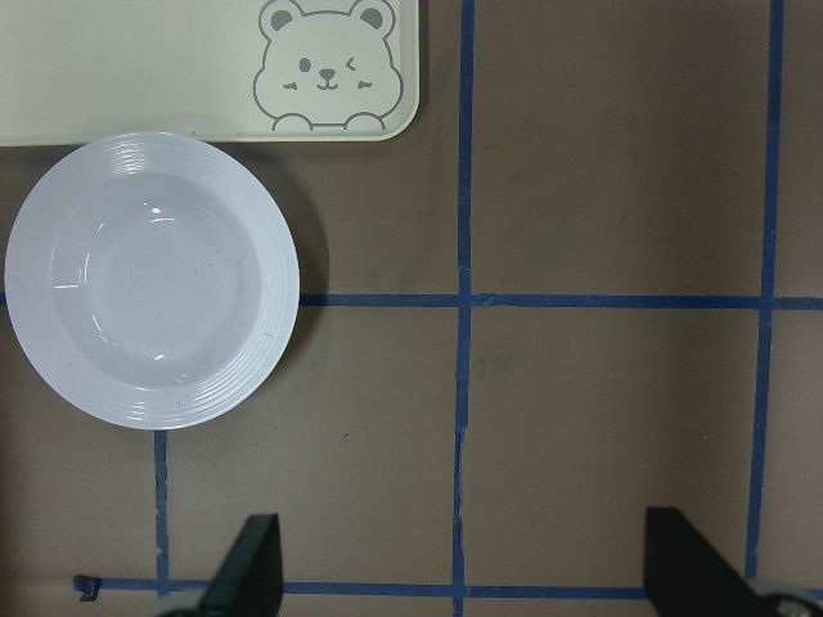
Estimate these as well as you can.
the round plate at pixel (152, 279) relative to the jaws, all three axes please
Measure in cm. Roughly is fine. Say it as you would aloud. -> Twenty-two centimetres left; five centimetres up; thirty-two centimetres forward
